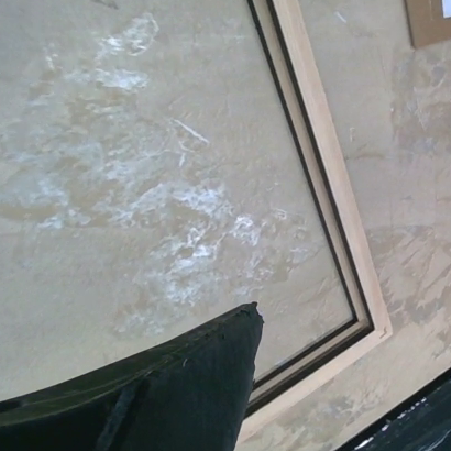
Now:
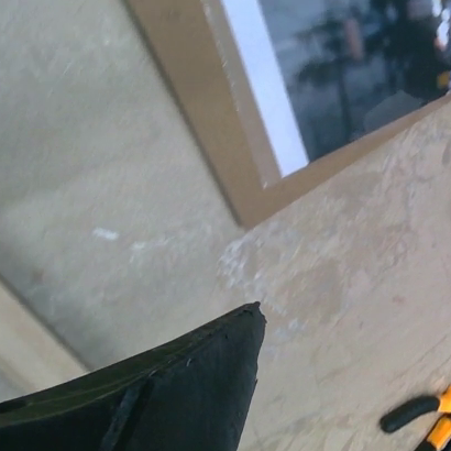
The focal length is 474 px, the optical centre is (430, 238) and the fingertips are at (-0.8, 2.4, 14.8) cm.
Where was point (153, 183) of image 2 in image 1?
out of view
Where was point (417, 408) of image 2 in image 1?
out of view
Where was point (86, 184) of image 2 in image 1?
out of view
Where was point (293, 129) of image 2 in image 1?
out of view
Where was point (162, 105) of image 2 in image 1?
out of view
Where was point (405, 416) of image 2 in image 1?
out of view
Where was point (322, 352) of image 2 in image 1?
[443, 175]
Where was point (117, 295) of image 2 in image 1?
[337, 63]
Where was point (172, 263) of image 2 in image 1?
[369, 54]
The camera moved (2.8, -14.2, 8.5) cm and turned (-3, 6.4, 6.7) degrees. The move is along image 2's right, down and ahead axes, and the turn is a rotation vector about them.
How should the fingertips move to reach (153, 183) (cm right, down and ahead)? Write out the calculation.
Same point in image 1: out of view, so can't triangulate
Depth by eye ≈ 20.1 cm
Right of the camera ≈ -11.9 cm
Down from the camera ≈ -2.4 cm
From the fingertips = (right, down, depth) − fingertips = (-11.9, -2.4, 20.1) − (-0.8, 2.4, 14.8) = (-11.1, -4.8, 5.3) cm
Between the fingers? no
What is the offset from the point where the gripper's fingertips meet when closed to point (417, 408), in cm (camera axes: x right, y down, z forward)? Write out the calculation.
Same point in image 1: out of view, so can't triangulate
Depth by eye ≈ 38.1 cm
Right of the camera = (x − centre x) × depth / focal length = (417 − 430) × 38.1 / 474 = -1.0 cm
Down from the camera = (y − centre y) × depth / focal length = (408 − 238) × 38.1 / 474 = 13.7 cm
From the fingertips = (right, down, depth) − fingertips = (-1.0, 13.7, 38.1) − (-0.8, 2.4, 14.8) = (-0.2, 11.3, 23.3) cm
Between the fingers? no
